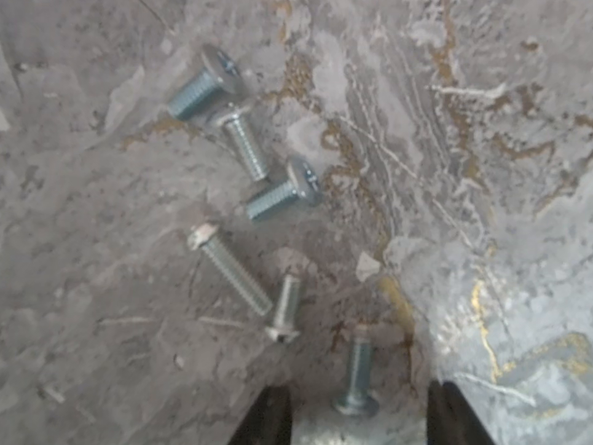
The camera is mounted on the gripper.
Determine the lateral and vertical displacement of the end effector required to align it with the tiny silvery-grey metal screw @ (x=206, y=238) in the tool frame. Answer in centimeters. 3.1 centimeters left and 3.8 centimeters up
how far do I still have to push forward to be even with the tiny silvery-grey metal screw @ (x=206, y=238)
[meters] 0.006 meters
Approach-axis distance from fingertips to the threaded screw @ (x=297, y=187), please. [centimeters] 1.0 centimeters
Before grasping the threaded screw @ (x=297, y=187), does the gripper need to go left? yes
